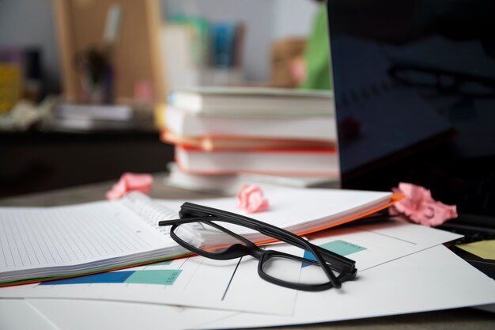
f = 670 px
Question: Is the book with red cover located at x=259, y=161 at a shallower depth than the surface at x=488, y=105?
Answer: Nope.

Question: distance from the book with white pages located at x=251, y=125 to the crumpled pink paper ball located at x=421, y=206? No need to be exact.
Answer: Roughly 10 in in a straight line.

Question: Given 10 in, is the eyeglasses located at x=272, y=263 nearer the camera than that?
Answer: Nope.

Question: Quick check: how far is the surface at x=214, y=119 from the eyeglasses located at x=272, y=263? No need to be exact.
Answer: I'd say 12 in.

